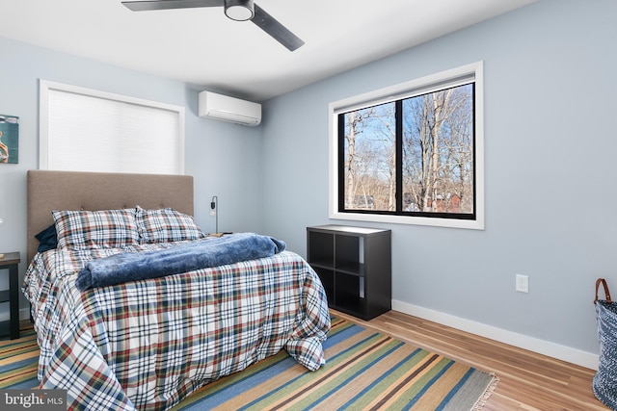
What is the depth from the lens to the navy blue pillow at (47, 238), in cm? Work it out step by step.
Opposite edges: (49, 226), (54, 249)
Real size across the view ≈ 19.3 cm
Size in the image = √((54 - 49)² + (249 - 226)²) = 24 px
Focal length ≈ 330 px
Distance = focal length · real size / size in the image = 330 · 19.3 / 24 = 265.4 cm
